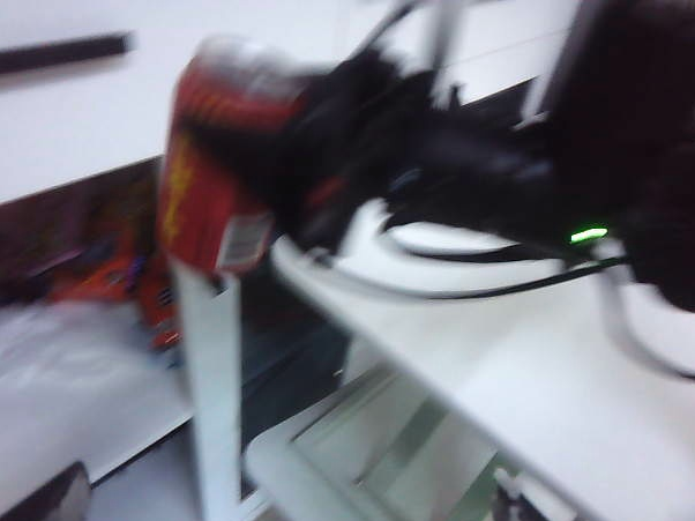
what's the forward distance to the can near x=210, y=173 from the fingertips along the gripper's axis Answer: 165mm
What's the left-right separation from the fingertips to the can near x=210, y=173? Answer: 51mm to the left
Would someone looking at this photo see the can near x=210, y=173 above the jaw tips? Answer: yes
